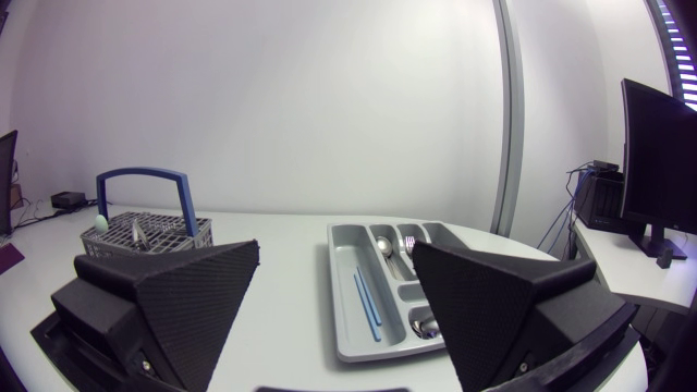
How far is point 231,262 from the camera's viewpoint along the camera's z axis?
77 mm

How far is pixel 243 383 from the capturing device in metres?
0.191

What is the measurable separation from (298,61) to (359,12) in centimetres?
27.7

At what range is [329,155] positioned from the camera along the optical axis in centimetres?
79.2

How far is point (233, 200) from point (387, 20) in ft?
2.690

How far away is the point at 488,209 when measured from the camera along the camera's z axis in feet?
2.901

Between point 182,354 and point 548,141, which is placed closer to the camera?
point 182,354

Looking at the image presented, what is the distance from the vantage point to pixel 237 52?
0.694 m

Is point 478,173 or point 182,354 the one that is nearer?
point 182,354

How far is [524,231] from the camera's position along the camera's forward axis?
93.2 centimetres

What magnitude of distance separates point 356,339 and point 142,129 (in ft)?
3.205

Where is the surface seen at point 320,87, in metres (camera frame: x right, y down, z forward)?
(-0.057, -0.304, 0.744)

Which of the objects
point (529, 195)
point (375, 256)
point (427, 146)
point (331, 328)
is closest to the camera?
point (331, 328)

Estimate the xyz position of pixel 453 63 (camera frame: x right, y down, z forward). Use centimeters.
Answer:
(41.6, -43.5, 75.4)

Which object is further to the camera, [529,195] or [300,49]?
[529,195]

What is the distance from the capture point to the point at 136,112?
0.692 m

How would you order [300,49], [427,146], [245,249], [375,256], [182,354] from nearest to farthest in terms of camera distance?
[182,354]
[245,249]
[375,256]
[300,49]
[427,146]

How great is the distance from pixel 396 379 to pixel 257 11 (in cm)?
99.2

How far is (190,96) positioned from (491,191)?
119.3cm

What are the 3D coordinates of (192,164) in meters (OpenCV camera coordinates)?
(-0.512, -0.065, 0.758)

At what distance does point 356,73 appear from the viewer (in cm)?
74.3

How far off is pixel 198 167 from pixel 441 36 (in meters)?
0.983

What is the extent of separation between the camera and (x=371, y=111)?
77.3cm
